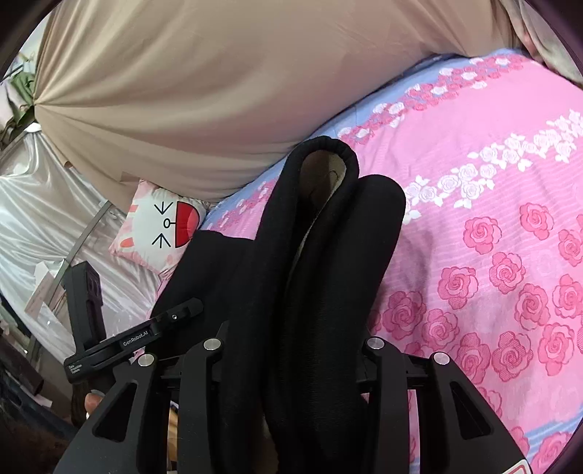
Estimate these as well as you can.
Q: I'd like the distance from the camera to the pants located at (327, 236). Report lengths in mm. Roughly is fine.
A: About 99 millimeters.
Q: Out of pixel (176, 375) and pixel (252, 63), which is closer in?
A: Pixel (176, 375).
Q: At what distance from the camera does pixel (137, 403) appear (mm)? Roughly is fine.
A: About 45 millimeters.
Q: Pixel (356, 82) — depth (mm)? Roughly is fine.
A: About 399 millimeters.
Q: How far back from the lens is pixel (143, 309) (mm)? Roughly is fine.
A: About 816 millimeters.
